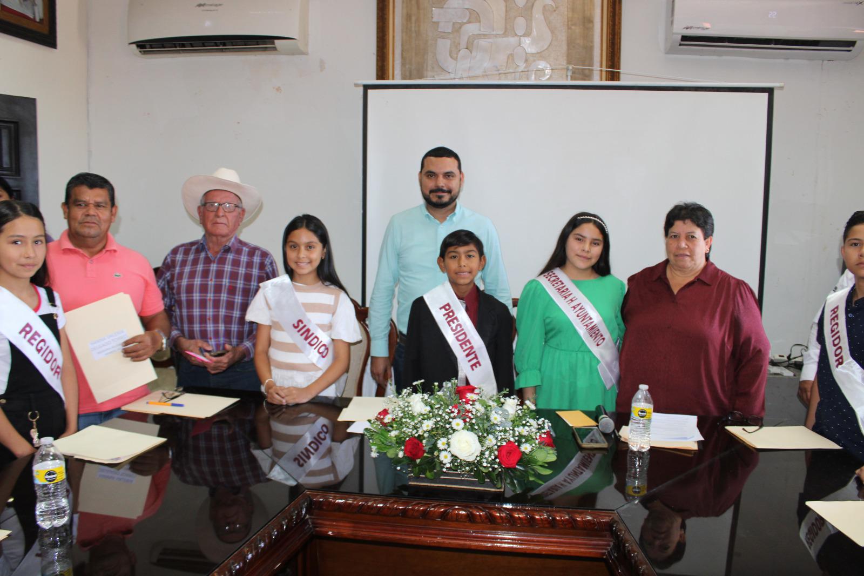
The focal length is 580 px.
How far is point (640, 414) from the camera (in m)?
1.66
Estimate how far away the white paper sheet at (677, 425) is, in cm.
183.9
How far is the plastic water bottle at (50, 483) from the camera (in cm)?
126.9
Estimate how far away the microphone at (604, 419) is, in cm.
179.4
